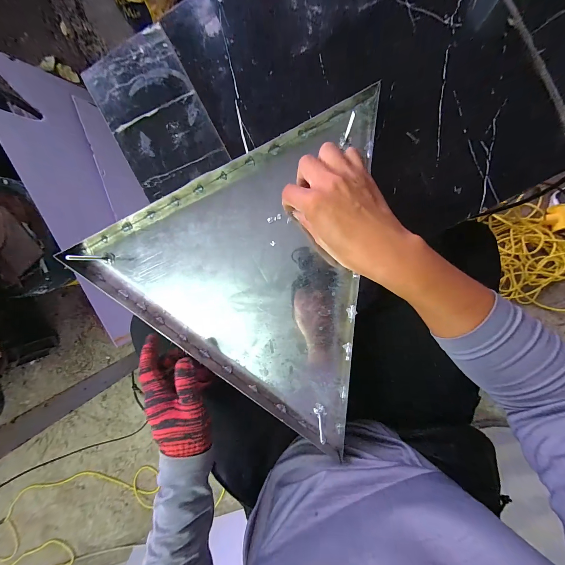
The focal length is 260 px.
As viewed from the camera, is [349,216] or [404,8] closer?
[349,216]

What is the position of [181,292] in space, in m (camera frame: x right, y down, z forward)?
(-0.143, 0.014, 0.362)

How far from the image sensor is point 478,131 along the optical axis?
0.31 meters

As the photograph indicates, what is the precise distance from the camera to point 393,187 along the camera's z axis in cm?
32.3

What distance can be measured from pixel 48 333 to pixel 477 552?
1.42m

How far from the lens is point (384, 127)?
0.32 metres

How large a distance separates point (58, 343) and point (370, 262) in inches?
53.02

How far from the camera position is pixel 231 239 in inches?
13.54

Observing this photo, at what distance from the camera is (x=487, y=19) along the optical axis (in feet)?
0.98

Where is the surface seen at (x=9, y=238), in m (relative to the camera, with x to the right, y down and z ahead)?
(-0.726, -0.118, 0.680)

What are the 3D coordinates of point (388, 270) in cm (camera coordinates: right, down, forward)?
(10.0, -1.1, 24.3)

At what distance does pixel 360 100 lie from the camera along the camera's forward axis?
0.32 meters

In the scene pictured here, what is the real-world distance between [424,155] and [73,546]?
191.6 cm

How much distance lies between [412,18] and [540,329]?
1.233 feet

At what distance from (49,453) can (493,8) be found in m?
1.81

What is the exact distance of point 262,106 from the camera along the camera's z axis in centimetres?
33.1

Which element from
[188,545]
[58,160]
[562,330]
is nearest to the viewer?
[188,545]

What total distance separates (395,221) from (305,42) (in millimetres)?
260

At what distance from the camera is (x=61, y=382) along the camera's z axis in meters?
1.10

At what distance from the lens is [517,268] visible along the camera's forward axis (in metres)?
0.82

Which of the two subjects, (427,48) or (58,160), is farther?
(58,160)

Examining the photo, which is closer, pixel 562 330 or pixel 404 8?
pixel 404 8

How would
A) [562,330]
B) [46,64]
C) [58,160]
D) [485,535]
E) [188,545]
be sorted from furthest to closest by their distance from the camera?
1. [46,64]
2. [562,330]
3. [58,160]
4. [188,545]
5. [485,535]
